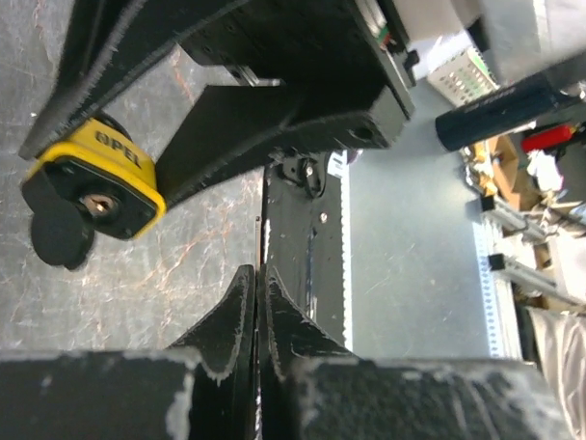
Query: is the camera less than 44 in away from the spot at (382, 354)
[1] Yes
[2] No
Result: 1
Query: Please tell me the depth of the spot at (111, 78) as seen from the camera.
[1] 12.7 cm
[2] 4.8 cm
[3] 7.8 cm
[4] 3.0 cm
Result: 1
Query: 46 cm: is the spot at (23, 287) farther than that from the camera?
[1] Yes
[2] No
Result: 2
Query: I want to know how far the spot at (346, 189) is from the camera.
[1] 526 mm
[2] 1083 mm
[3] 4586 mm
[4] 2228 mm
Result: 1
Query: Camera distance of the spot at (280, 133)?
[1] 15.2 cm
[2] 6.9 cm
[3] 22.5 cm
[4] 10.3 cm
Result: 1
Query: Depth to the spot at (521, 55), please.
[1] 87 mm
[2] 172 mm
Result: 1
